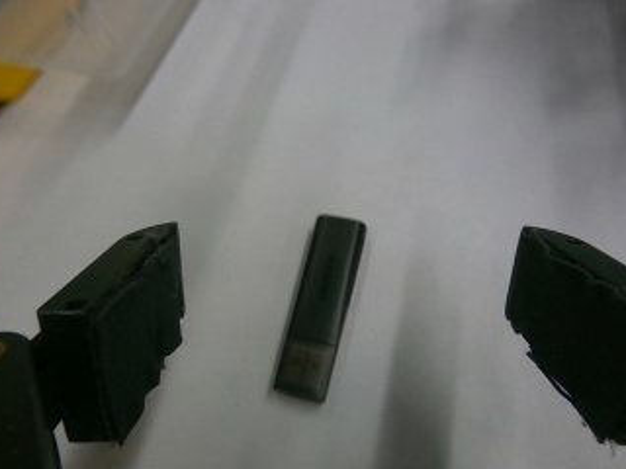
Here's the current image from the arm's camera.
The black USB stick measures 0.017m across.
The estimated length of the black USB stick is 0.061m.
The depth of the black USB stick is 0.135m.
